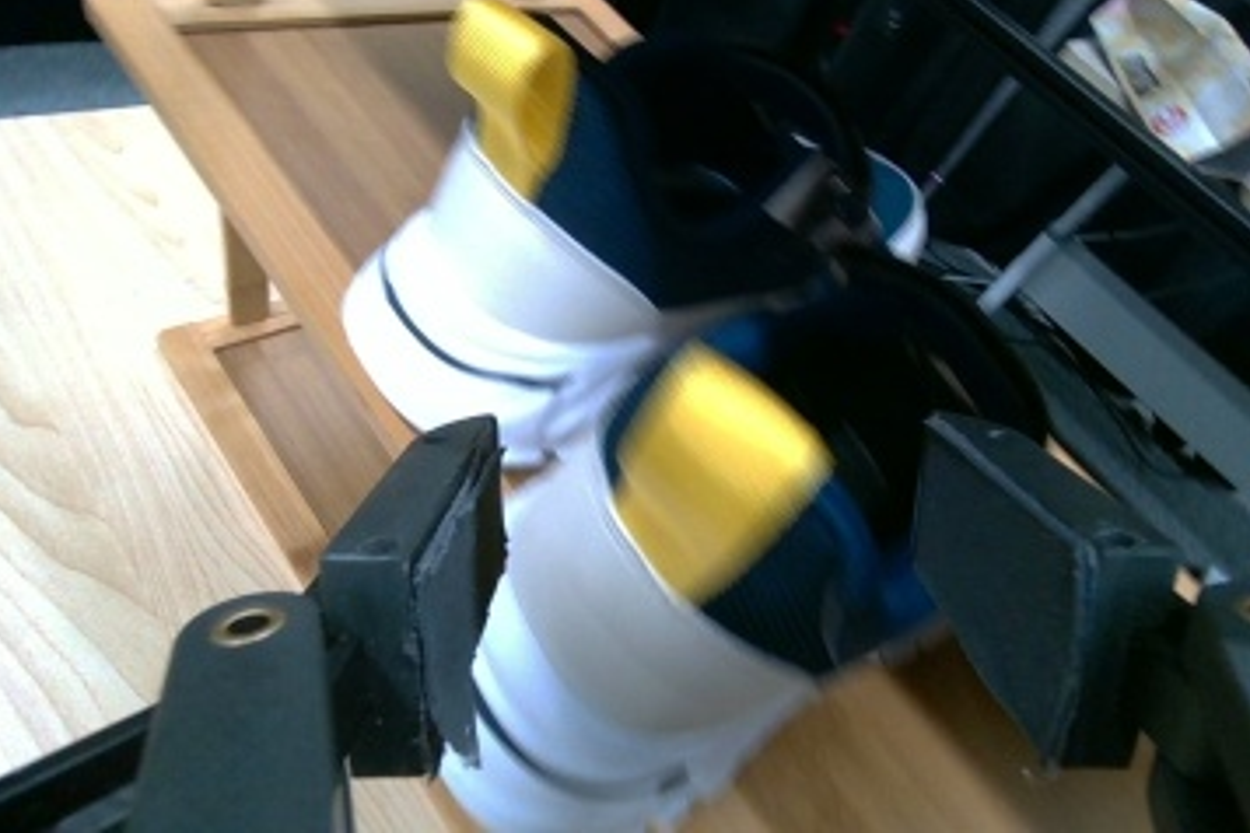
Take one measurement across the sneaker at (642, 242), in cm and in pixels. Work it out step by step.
Actual size: about 11.1 cm
Edge pixels: (566, 439), (718, 51)
Size in pixels = sqrt((718 - 566)^2 + (439 - 51)^2) = 417 px
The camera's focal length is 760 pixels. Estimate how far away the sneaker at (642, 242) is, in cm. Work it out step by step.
Depth = focal length * actual size / size in pixels = 760 * 11.1 / 417 = 20.2 cm
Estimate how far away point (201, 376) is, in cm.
39.7
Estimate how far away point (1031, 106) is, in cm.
168.3
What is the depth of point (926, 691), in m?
0.226
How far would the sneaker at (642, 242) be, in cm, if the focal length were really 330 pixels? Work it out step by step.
Depth = focal length * actual size / size in pixels = 330 * 11.1 / 417 = 8.8 cm
